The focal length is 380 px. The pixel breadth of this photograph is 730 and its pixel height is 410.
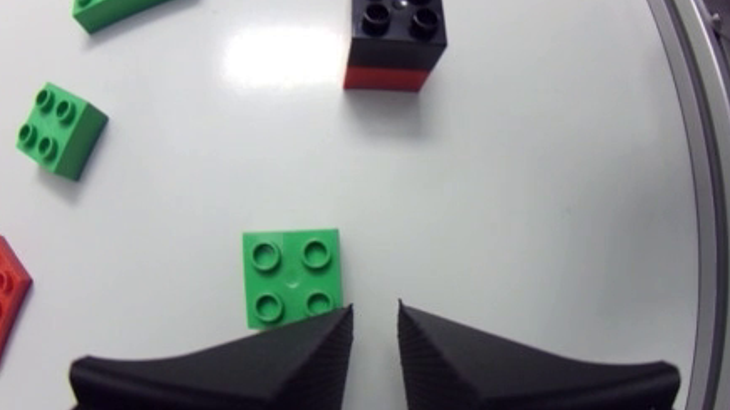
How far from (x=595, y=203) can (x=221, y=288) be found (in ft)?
0.55

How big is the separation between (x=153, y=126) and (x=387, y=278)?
11.2 centimetres

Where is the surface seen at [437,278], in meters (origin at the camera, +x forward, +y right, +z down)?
(0.142, 0.028, 0.028)

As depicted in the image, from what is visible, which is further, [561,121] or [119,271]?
[561,121]

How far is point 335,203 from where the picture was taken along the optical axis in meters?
0.14

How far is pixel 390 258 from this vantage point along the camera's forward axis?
0.14 m

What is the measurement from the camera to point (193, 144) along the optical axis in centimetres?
13.7

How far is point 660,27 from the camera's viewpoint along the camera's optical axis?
0.18 m

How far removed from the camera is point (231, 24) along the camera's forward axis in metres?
0.15

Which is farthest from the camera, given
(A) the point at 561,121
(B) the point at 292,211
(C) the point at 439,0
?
(A) the point at 561,121

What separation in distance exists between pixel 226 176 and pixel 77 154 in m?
0.07

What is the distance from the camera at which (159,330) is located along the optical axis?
12.6cm

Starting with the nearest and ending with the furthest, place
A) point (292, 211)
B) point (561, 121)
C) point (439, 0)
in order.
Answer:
point (439, 0)
point (292, 211)
point (561, 121)

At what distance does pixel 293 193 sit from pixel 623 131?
168 millimetres

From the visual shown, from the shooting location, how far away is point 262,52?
14.5 cm

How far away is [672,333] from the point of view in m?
0.15

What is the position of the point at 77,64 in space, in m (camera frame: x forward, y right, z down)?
(0.134, -0.138, -0.068)

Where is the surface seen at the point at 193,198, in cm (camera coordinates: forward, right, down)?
(13.5, -6.5, -0.3)

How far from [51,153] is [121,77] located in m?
0.05

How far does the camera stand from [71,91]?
5.23 inches

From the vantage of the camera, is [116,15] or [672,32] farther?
[672,32]

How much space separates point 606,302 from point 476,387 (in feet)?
0.48
